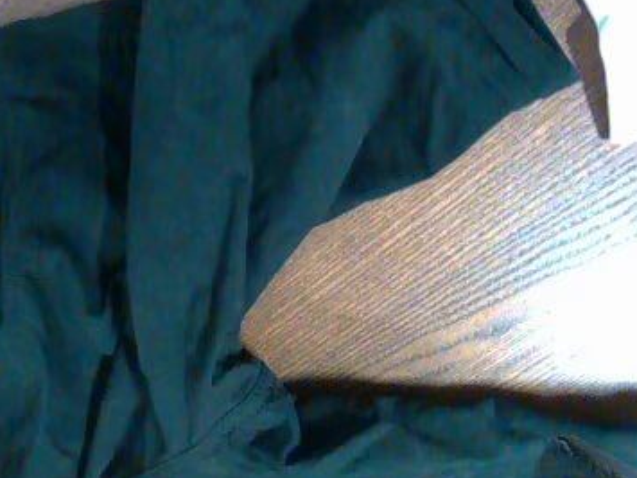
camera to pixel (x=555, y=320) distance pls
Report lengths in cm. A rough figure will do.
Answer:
28 cm.
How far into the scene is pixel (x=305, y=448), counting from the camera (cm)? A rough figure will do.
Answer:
30 cm.
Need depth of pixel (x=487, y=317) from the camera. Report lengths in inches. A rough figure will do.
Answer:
11 in.
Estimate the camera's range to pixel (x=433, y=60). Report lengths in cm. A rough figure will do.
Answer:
26 cm.
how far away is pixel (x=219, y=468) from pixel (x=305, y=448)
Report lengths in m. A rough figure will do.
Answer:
0.05 m.
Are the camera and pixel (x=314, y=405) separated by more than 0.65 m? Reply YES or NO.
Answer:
NO.
